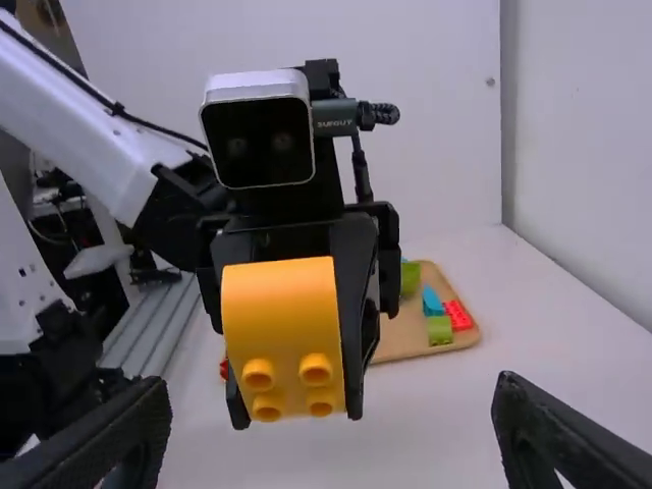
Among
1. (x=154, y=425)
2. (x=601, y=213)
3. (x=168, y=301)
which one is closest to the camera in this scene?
(x=154, y=425)

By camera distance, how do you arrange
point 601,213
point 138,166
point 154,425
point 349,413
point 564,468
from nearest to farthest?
point 564,468, point 154,425, point 349,413, point 138,166, point 601,213

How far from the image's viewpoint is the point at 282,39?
72.5 centimetres

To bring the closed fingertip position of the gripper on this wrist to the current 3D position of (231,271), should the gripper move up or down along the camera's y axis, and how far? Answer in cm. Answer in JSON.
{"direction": "up", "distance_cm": 2.9}

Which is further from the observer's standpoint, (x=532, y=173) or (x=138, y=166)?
(x=532, y=173)

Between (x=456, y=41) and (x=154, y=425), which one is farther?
(x=456, y=41)

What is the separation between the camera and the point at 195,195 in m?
0.270

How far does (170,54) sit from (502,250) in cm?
73.1

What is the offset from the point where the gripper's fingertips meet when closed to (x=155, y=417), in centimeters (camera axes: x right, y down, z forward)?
(-3.9, 0.2, -0.7)

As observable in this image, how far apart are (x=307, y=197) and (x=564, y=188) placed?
656mm

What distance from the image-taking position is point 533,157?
0.771 metres

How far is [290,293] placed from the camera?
10.8 cm

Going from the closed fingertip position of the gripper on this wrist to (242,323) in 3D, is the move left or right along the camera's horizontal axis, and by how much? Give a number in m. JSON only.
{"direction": "left", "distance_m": 0.023}

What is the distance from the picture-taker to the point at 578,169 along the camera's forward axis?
2.110 ft

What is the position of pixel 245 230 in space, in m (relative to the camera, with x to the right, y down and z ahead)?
(-0.038, -0.009, 0.184)

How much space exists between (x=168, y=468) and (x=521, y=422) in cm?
47.9

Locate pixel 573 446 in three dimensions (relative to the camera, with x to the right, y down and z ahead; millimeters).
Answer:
(40, 32, 64)

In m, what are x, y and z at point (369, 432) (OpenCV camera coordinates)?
(0.047, 0.207, 0.449)

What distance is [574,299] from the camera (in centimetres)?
60.8

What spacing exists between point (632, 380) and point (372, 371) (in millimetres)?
301

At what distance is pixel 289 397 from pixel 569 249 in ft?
2.403

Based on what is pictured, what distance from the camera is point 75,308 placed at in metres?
0.404

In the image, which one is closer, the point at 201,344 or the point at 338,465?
the point at 338,465

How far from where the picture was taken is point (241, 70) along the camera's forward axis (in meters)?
0.742

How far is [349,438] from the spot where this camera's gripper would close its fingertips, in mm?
393

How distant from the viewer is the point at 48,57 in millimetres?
283

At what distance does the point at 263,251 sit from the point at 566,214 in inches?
26.87
